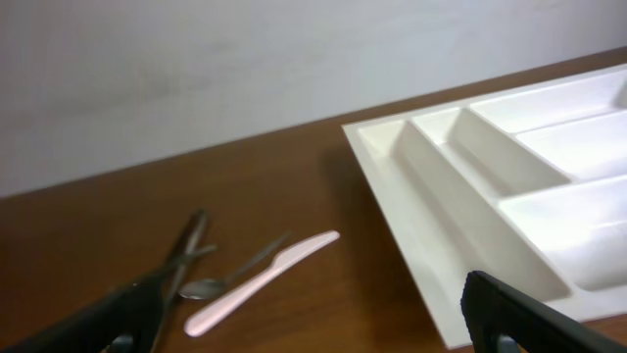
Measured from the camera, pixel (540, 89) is 448 mm away.
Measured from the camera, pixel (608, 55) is 638 mm away.
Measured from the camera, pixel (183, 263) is 354 mm away.
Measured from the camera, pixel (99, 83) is 529 mm away.
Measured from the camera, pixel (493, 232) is 280 mm away.
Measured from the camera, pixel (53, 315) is 325 mm away.
